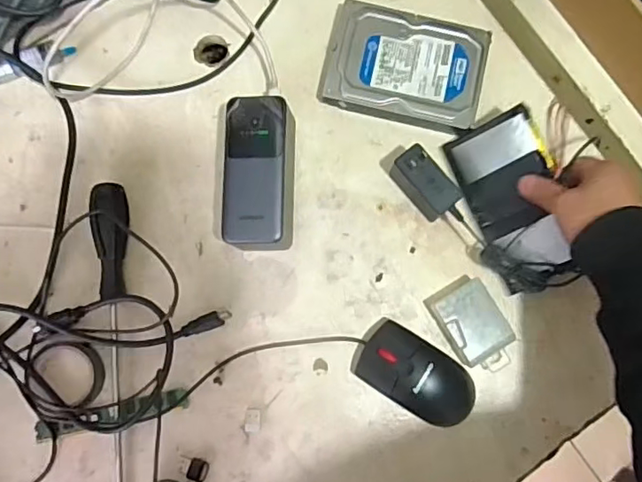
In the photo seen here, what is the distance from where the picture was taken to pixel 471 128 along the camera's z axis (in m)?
0.524

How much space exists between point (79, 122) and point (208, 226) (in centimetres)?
14.9

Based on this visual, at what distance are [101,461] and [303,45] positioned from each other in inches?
16.57

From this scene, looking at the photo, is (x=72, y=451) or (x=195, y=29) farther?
(x=195, y=29)

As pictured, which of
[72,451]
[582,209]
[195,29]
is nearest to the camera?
[582,209]

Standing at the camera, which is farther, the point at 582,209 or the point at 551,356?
the point at 551,356

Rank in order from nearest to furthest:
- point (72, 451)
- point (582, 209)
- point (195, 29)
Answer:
point (582, 209), point (72, 451), point (195, 29)

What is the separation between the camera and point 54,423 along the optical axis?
1.628 feet

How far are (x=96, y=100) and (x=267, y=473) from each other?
1.221 ft

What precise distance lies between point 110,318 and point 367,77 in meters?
0.316

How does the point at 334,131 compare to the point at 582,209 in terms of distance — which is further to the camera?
the point at 334,131

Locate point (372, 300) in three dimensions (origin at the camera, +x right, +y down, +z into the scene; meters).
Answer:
(0.048, 0.056, 0.521)

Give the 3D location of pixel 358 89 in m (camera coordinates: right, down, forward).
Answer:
(0.035, -0.140, 0.523)

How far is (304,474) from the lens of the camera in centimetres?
49.6

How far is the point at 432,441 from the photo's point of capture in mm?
506

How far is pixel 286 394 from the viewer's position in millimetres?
508

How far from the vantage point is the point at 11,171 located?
526mm

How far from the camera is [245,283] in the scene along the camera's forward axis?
52.3cm

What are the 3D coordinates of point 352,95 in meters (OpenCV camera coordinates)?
(0.030, -0.135, 0.525)

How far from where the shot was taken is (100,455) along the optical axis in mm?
496

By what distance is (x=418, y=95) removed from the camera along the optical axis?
1.718 ft

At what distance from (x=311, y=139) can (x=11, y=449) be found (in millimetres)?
380

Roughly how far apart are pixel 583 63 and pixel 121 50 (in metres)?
0.448
